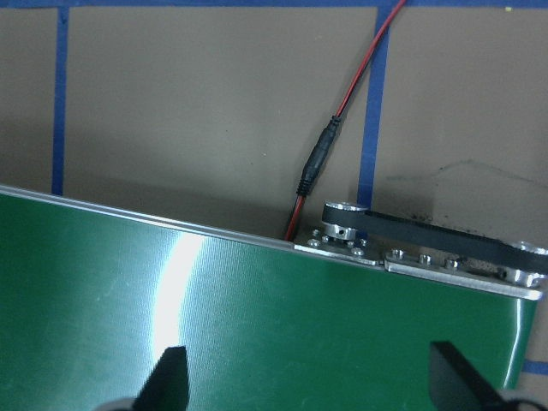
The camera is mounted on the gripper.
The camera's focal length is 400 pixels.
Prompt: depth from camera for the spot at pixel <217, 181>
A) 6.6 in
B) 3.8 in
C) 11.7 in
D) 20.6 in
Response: C

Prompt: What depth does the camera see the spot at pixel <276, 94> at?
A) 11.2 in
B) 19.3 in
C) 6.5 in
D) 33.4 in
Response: A

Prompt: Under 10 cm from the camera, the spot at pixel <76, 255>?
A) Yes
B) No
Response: B

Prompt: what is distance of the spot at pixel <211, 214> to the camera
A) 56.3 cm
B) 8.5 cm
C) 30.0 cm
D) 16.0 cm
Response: C

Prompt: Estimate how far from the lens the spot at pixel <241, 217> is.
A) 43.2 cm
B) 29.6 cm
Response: B

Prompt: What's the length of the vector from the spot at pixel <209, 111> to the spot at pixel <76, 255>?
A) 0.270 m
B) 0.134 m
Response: B

